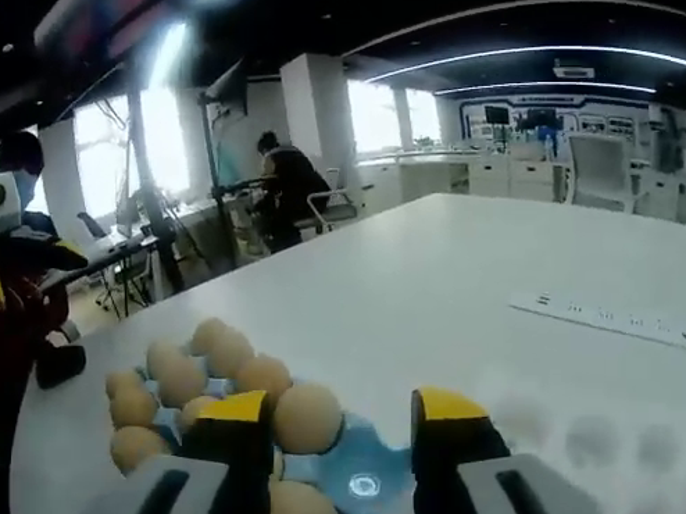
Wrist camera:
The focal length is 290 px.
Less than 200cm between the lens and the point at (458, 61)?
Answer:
No
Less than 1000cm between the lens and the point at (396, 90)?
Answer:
Yes
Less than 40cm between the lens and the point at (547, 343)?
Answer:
Yes
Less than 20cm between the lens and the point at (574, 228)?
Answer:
No
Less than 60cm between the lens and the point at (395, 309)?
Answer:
Yes
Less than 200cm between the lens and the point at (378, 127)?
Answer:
No
